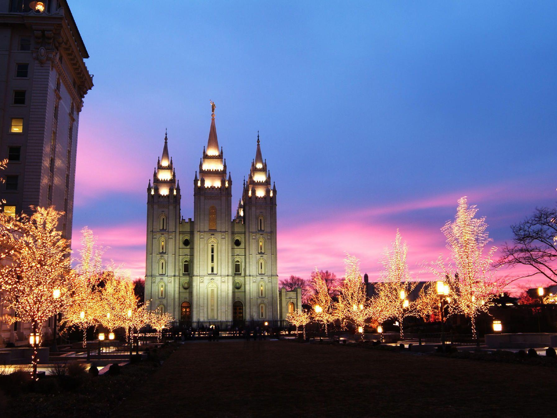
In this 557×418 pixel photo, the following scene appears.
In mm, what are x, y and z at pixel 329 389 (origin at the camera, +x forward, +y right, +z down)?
(14222, 1405, 5002)

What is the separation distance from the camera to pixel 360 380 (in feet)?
52.5

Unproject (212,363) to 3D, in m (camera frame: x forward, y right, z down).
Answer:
(23.45, -3.02, 7.08)

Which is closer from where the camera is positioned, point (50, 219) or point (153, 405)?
point (153, 405)

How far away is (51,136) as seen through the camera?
140 ft

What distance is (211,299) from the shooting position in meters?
77.9

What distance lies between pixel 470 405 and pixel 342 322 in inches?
2225

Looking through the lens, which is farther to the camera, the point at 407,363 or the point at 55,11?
the point at 55,11

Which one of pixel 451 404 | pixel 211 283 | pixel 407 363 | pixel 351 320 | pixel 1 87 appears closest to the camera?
pixel 451 404

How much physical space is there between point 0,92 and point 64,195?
10854 millimetres

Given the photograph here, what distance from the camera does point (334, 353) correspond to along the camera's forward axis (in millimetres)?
27964

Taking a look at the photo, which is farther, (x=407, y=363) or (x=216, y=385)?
(x=407, y=363)

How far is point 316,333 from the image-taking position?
49.7 metres

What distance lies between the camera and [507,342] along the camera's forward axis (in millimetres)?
26846

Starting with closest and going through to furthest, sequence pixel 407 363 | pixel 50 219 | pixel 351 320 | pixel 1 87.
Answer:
pixel 407 363
pixel 50 219
pixel 1 87
pixel 351 320

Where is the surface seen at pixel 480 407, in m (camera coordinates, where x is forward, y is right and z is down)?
(10.92, 4.27, 4.21)

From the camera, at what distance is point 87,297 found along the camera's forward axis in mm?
39837

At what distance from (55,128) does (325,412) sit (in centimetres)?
4004

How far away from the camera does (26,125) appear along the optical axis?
40.1m

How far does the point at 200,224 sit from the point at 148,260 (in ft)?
31.6

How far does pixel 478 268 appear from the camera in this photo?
103 ft

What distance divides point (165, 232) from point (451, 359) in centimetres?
6179

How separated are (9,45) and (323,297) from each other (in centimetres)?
3457
